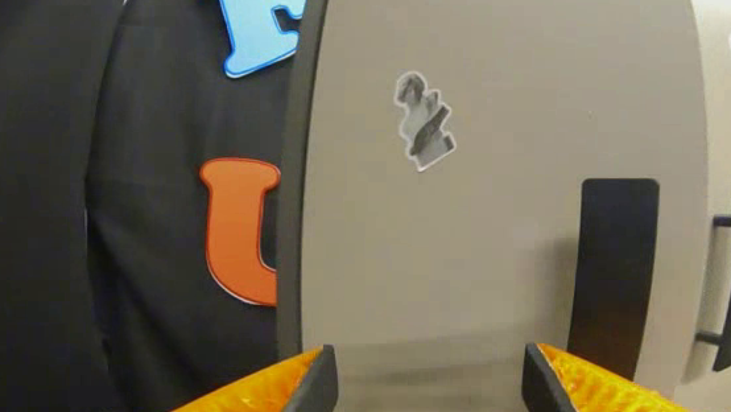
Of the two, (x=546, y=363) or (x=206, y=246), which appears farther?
(x=206, y=246)

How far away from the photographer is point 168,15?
0.787 metres

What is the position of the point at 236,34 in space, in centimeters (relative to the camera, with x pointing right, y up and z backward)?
(-29.8, 40.9, -82.5)

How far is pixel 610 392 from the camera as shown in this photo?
101mm

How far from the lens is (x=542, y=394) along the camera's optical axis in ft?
0.385

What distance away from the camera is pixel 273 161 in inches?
32.71

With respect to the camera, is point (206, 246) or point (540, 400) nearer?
point (540, 400)

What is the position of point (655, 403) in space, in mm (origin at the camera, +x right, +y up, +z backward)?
(77, -68, -87)

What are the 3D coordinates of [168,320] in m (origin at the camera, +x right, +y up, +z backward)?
(-0.412, -0.268, -0.772)

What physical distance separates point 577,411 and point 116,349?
0.929 m

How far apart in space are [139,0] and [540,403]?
41.36 inches

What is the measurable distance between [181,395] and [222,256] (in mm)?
377

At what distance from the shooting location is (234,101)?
82.8cm

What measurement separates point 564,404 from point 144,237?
832mm

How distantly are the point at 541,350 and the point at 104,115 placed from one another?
0.886 meters

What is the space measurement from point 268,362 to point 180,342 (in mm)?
190

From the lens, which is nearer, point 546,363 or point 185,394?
point 546,363

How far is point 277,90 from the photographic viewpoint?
83.5cm

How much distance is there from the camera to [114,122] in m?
0.741

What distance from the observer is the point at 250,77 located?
831 millimetres

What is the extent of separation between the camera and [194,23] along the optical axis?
80.9 centimetres
